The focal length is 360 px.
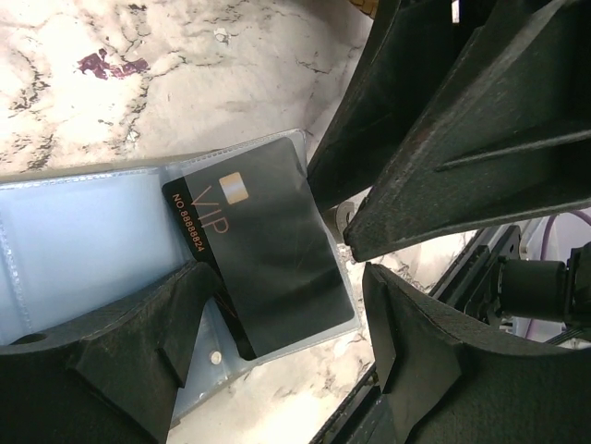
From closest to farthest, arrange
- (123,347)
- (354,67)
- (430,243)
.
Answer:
(123,347), (354,67), (430,243)

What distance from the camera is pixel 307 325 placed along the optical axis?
0.163m

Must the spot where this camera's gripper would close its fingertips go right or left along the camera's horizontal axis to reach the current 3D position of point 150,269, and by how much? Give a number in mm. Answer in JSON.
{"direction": "left", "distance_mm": 47}

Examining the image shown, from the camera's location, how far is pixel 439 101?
0.100m

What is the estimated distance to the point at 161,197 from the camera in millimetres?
136

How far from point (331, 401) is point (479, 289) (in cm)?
22.3

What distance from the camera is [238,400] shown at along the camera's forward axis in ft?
0.560

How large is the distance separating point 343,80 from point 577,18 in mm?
149

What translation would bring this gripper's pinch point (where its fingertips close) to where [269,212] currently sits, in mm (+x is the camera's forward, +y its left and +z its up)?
(8, 6, 25)

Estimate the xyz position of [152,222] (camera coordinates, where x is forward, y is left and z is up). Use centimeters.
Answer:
(13.4, 5.4, 0.1)

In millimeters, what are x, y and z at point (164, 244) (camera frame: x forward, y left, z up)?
(137, 51, -7)

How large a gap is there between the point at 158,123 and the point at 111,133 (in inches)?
0.76

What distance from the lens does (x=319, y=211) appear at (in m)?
0.160

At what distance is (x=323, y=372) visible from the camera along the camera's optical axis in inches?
8.36

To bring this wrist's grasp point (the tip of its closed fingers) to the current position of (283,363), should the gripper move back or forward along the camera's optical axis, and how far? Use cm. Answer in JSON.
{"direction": "forward", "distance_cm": 4.1}

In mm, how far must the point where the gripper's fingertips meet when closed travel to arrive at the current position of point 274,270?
11

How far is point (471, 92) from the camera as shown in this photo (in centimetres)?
9.3

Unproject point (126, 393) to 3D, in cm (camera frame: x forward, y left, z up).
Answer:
(8.7, 4.2, -4.0)

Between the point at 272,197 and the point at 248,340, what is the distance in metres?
0.063

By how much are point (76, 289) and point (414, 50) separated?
147 millimetres

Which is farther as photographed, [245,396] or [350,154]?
[245,396]

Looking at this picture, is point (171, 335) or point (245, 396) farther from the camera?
point (245, 396)

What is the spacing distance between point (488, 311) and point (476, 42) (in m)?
0.334

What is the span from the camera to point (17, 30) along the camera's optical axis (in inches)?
4.51

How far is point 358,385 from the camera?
23.7 cm

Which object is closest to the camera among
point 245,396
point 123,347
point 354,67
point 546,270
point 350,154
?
point 123,347
